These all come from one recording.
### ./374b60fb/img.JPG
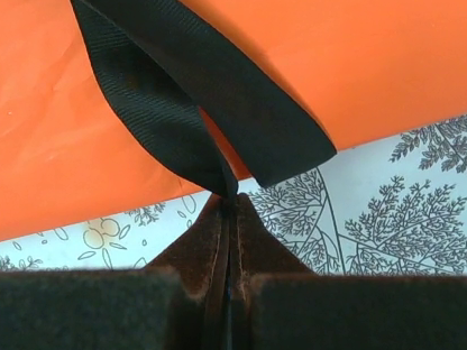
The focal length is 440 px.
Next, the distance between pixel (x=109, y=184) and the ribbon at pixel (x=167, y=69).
around 6.1 cm

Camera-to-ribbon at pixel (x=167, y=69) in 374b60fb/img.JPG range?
around 13.2 cm

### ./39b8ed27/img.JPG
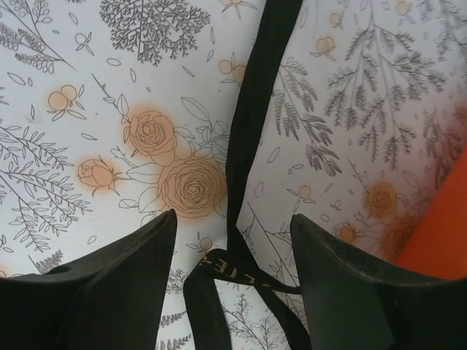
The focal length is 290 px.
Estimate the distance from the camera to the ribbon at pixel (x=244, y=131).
around 18.5 cm

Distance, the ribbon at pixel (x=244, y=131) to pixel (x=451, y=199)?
around 14.2 cm

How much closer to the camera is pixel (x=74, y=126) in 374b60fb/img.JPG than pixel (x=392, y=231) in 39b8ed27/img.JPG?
6.1 cm

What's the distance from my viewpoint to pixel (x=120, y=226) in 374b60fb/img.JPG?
around 18.7 cm

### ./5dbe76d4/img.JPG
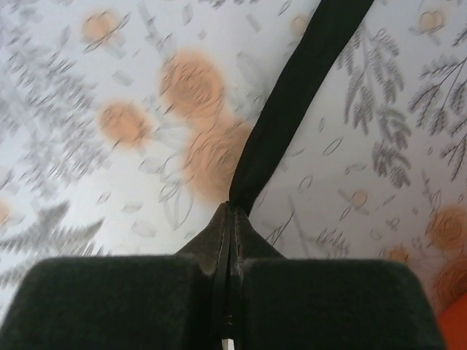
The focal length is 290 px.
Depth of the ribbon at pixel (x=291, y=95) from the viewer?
around 14.7 cm

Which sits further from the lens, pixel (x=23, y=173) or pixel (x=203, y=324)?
pixel (x=23, y=173)

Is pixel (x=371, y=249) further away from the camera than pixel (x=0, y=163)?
yes

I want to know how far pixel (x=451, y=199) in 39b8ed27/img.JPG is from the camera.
around 18.5 cm

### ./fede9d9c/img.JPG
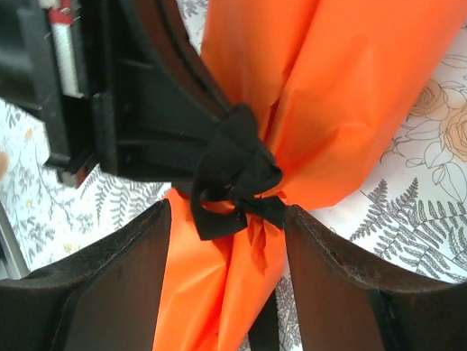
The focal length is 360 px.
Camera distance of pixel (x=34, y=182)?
around 42.4 cm

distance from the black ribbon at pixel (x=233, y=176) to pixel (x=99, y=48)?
around 8.8 cm

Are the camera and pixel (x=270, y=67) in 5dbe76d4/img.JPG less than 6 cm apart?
no

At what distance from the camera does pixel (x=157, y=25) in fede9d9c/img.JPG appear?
around 14.0 cm

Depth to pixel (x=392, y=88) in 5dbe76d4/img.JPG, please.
around 15.4 cm

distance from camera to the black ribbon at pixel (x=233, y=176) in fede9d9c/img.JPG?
around 18.6 cm

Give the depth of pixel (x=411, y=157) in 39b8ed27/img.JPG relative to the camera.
around 22.0 cm

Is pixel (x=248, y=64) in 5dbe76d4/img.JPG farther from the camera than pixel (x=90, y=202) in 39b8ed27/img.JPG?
no

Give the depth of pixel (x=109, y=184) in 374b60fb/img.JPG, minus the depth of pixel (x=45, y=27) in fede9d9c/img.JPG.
5.1 cm

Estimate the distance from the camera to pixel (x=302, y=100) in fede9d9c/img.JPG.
around 19.6 cm

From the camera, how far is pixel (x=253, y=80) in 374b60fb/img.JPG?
around 13.8 cm

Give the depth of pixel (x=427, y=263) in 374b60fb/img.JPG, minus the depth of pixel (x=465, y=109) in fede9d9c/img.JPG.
-3.2 cm

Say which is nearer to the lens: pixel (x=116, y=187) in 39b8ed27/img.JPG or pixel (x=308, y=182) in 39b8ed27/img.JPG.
pixel (x=116, y=187) in 39b8ed27/img.JPG

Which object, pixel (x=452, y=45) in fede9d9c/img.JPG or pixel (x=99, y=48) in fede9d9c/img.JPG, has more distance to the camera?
pixel (x=452, y=45) in fede9d9c/img.JPG

